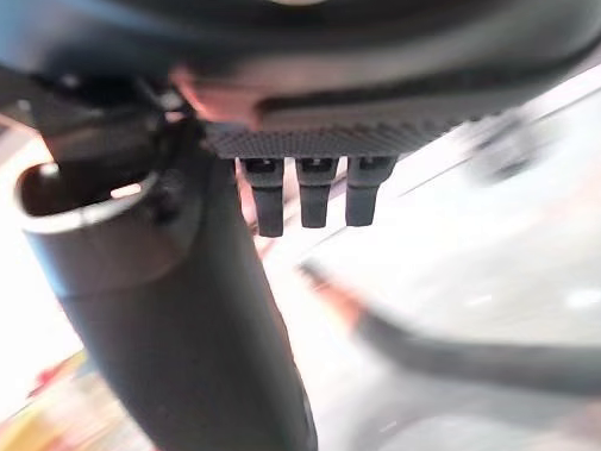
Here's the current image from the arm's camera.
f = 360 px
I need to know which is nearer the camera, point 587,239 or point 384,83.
point 384,83
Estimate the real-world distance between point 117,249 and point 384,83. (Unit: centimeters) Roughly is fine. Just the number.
5
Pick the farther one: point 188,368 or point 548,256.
point 548,256
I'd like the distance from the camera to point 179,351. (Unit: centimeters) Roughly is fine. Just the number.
6
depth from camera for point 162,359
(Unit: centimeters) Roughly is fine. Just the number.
6
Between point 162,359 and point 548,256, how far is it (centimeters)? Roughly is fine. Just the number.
29
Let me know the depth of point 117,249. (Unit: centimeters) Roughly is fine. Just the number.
5
